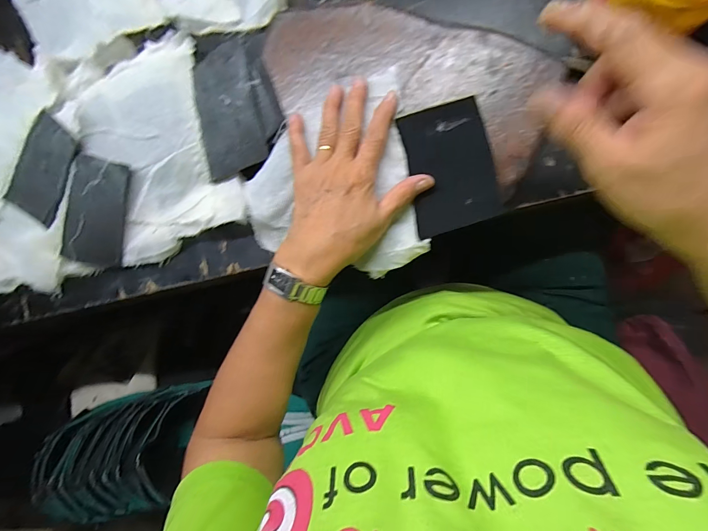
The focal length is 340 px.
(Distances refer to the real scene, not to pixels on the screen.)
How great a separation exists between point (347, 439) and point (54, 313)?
0.41m

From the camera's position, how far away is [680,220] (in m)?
0.19

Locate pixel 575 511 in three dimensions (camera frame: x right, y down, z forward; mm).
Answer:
(100, 112, 153)

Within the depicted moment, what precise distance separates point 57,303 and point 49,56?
26.8cm

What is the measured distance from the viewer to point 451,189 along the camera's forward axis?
0.30 metres

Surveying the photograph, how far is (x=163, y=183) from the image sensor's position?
0.35 m

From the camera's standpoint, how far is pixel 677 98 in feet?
0.57

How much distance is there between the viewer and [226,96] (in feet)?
1.06

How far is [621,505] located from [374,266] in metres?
0.23

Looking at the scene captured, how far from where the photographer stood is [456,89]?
1.008ft

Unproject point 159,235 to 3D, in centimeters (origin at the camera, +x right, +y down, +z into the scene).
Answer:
(-20.8, -3.2, 35.6)

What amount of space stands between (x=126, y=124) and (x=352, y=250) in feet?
0.87

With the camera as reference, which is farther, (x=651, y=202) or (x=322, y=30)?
(x=322, y=30)

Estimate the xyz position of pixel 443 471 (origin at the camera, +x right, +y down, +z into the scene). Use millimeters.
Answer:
(52, 120, 195)

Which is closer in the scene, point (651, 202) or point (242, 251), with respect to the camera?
point (651, 202)

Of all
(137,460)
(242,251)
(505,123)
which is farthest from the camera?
(137,460)

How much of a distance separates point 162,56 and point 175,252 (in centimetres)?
19.8

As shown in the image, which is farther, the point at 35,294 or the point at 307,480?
the point at 35,294

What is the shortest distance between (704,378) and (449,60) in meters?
0.49

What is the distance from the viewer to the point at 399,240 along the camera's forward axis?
0.31 m

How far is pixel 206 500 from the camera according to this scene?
245mm

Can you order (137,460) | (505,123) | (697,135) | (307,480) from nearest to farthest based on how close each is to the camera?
(697,135), (307,480), (505,123), (137,460)

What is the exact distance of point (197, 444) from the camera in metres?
0.31
